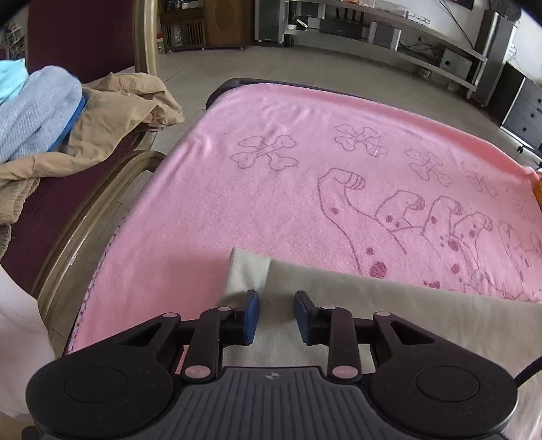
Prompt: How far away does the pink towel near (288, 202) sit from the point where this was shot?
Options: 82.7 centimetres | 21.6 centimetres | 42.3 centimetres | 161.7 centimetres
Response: 21.6 centimetres

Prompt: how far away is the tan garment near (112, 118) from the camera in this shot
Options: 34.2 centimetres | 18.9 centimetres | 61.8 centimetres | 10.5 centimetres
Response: 18.9 centimetres

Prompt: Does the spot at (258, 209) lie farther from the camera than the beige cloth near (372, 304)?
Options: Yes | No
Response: Yes

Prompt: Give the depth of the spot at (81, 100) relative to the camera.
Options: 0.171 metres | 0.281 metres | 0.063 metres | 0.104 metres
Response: 0.171 metres

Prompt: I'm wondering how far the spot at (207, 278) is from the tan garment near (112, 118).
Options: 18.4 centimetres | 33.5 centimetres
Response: 18.4 centimetres

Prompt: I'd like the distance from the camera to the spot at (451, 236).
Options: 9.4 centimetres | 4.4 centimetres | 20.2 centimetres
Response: 20.2 centimetres

